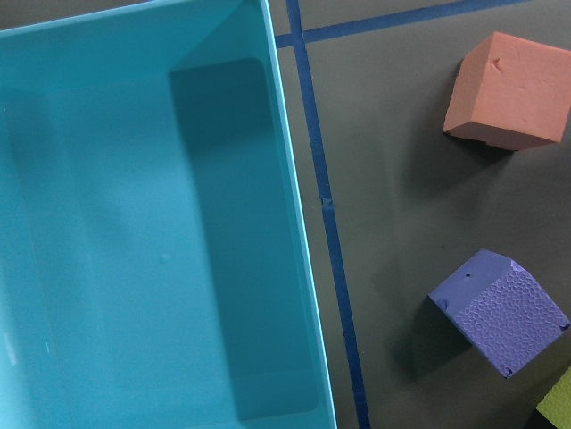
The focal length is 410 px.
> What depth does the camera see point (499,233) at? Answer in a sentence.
Point (499,233) has a depth from the camera of 34.8 centimeters.
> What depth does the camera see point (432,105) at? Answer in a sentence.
Point (432,105) has a depth from the camera of 34.1 centimeters.
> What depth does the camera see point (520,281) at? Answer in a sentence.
Point (520,281) has a depth from the camera of 29.3 centimeters.
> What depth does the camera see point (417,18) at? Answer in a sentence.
Point (417,18) has a depth from the camera of 33.6 centimeters.
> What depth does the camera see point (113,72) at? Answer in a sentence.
Point (113,72) has a depth from the camera of 33.0 centimeters.
